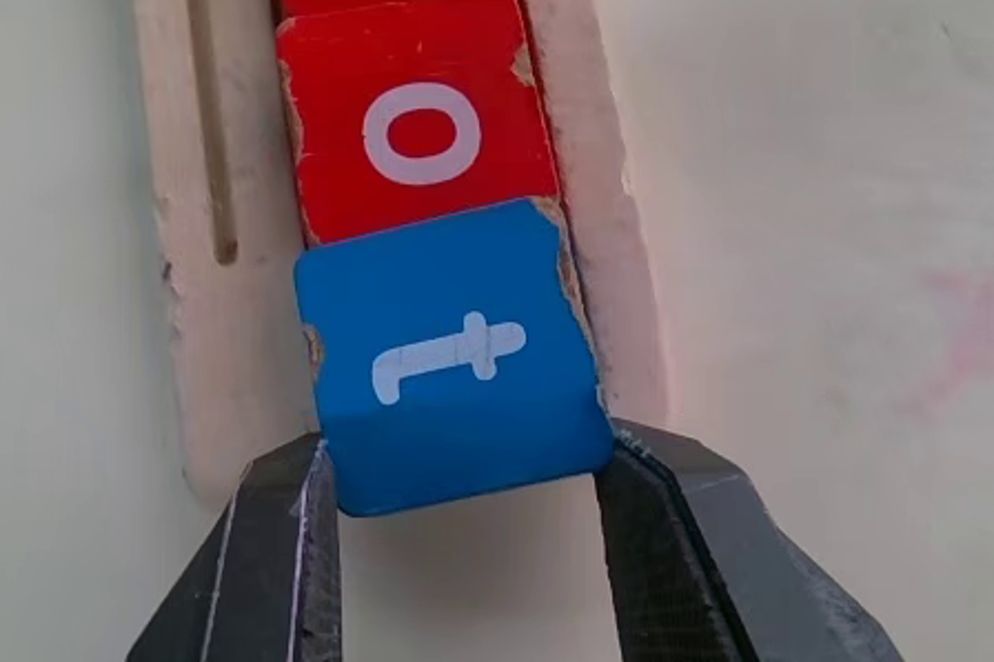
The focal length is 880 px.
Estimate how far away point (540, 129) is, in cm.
10.6
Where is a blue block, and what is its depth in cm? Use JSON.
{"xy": [451, 354], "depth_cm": 9.3}
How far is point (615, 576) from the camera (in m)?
0.09
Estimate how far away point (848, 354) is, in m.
0.11
